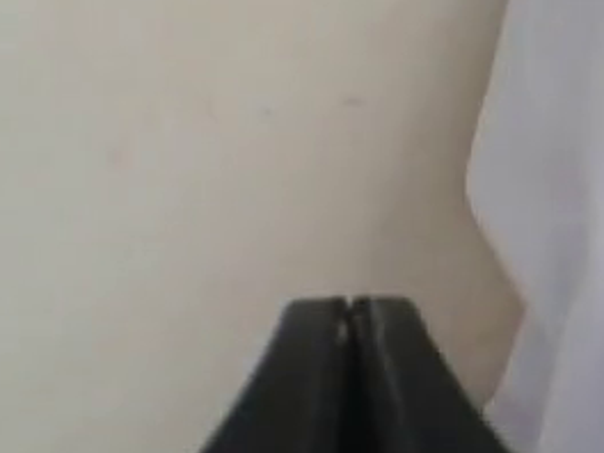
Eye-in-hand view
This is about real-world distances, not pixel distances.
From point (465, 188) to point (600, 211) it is 27 mm.
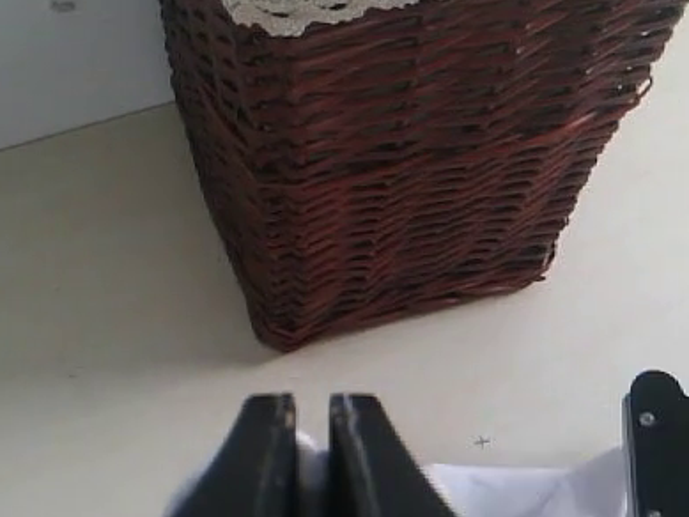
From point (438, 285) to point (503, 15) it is 268 mm.
